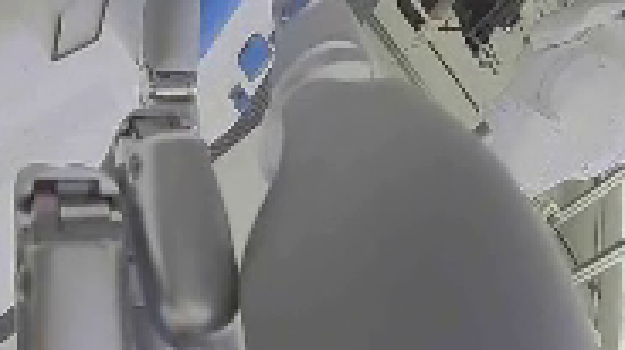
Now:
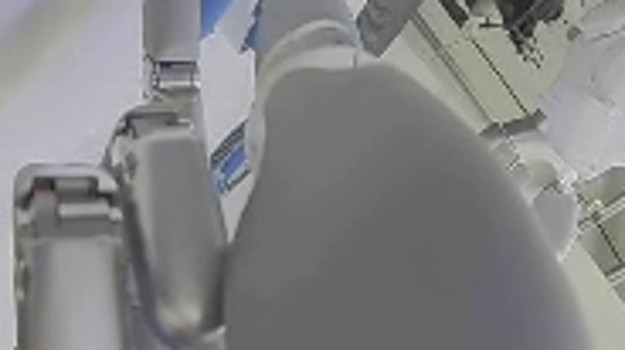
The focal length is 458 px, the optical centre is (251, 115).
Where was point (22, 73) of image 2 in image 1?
out of view
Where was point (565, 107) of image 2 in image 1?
[510, 118]
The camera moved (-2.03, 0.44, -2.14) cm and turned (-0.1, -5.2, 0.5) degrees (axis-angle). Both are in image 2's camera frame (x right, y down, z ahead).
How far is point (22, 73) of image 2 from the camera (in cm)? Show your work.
In image 1: out of view, so can't triangulate
Depth by eye ≈ 12.7 cm
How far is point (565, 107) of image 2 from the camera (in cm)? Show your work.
In image 1: (510, 118)
Lens distortion: too large to triangulate
Depth by eye ≈ 32.1 cm
